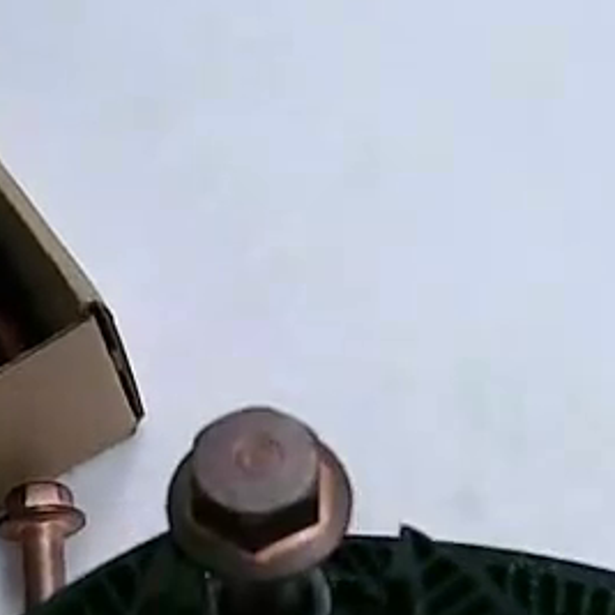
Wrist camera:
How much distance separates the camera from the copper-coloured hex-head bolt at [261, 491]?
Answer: 10.7 centimetres
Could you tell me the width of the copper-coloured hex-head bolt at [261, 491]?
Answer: 1.9 centimetres
